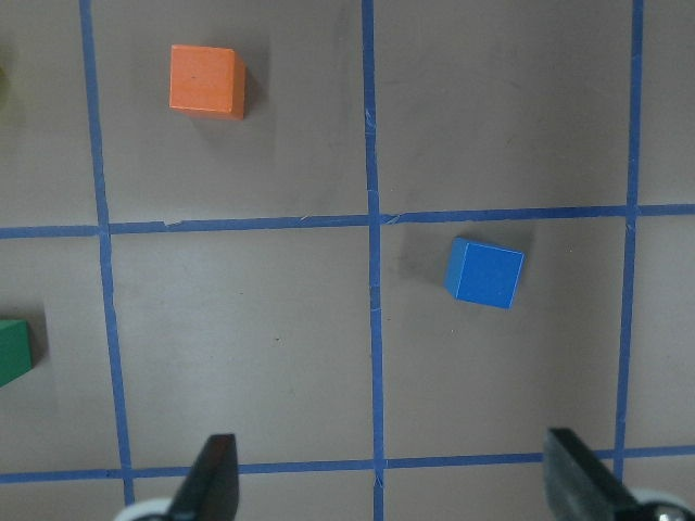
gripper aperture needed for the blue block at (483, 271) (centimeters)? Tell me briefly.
The blue block at (483, 271) measures 6.0 cm across.
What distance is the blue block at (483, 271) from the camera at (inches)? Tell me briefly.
Measured from the camera, the blue block at (483, 271) is 16.5 in away.
